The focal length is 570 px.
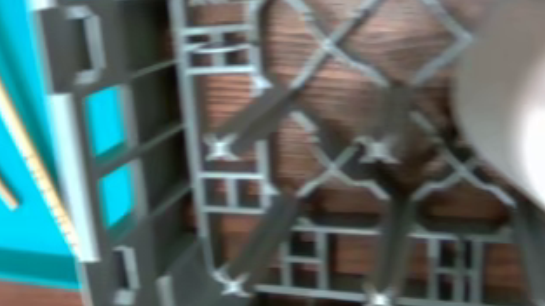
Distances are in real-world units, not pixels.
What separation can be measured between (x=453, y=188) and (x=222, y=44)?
0.122 metres

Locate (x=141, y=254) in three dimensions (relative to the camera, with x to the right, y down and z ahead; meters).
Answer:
(-0.056, 0.044, 0.241)

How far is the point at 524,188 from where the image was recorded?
0.152 m

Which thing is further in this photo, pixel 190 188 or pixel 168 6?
pixel 190 188

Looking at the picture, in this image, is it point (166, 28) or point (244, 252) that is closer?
point (244, 252)

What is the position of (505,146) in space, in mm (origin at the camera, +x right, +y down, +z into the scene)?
(60, -1, 150)

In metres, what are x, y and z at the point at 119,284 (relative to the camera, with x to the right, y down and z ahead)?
(-0.065, 0.055, 0.234)

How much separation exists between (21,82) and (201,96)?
0.372 feet

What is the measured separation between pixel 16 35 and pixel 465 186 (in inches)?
9.64

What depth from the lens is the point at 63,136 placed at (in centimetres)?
19.7

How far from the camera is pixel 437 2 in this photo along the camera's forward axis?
23.4cm

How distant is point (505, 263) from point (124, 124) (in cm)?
17.9

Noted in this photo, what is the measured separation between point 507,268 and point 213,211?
0.141 metres

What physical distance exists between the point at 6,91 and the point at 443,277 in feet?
0.839

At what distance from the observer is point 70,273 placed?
0.333m

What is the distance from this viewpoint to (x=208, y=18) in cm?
27.0

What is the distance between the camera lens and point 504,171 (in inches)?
6.38

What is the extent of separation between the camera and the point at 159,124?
0.258 m

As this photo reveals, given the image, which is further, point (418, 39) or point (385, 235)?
point (418, 39)

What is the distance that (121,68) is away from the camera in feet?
0.727

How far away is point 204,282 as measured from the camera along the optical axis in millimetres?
285

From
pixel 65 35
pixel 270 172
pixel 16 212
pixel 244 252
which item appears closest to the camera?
pixel 65 35

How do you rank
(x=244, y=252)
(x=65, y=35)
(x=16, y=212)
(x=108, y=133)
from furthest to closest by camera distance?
1. (x=16, y=212)
2. (x=108, y=133)
3. (x=244, y=252)
4. (x=65, y=35)
